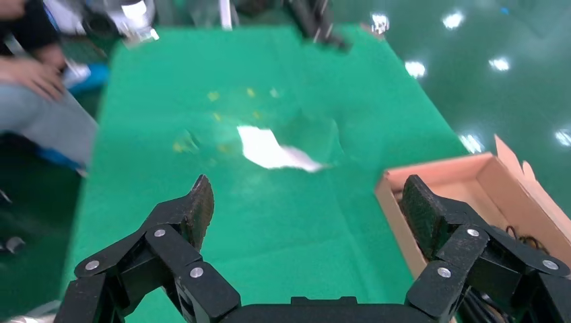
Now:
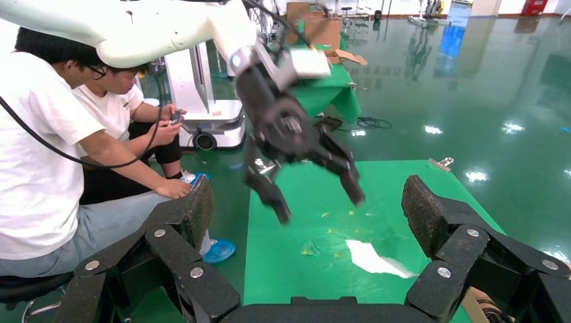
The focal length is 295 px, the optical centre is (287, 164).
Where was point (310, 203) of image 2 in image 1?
[195, 83]
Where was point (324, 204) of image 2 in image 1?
[214, 83]
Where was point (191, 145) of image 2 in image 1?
[82, 30]
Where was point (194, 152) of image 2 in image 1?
[90, 41]
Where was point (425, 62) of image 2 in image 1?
out of view
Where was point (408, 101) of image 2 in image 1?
out of view
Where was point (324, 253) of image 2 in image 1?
[206, 147]
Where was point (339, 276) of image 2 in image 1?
[222, 175]
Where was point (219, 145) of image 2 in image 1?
[119, 30]
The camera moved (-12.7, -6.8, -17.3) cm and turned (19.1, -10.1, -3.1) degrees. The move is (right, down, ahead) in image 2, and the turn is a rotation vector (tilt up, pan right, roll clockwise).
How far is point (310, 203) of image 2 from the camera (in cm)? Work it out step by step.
Match in image 1: (195, 83)
Lens distortion: small
Without the rotation = (195, 83) rotated by (-19.1, 10.1, 3.1) degrees = (254, 181)
Parallax in x = 254 - 310 = -56 px
Pixels from centre = 254 - 287 = -33 px
Depth = (focal length * move right - pixels from centre * move ahead) / parallax = (295 * (-12.7) - (-33) * (-17.3)) / (-56) = (-3746.5 - 570.9) / (-56) = -4317.4 / (-56) = 77.1 cm
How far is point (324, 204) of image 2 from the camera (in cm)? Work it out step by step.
Match in image 1: (214, 83)
Lens distortion: small
Without the rotation = (214, 83) rotated by (-19.1, 10.1, 3.1) degrees = (271, 182)
Parallax in x = 271 - 324 = -53 px
Pixels from centre = 271 - 287 = -16 px
Depth = (focal length * move right - pixels from centre * move ahead) / parallax = (295 * (-12.7) - (-16) * (-17.3)) / (-53) = (-3746.5 - 276.8) / (-53) = -4023.3 / (-53) = 75.9 cm
